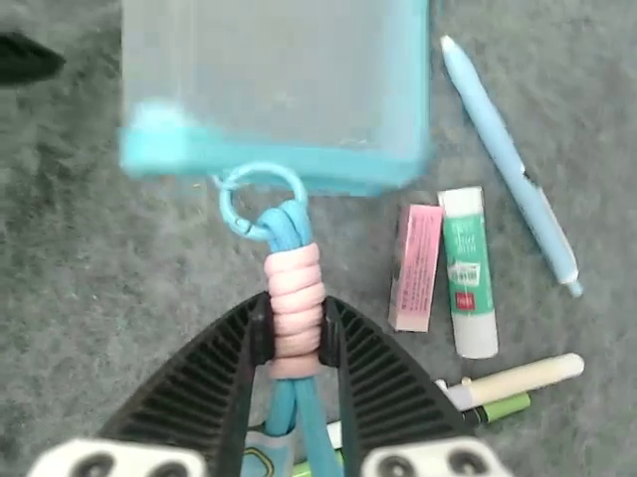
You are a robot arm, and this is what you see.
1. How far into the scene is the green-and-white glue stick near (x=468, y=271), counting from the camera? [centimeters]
approx. 21.0 cm
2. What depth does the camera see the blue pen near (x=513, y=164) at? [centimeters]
approx. 21.8 cm
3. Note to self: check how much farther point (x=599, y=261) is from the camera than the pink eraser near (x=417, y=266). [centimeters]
approx. 3.2 cm
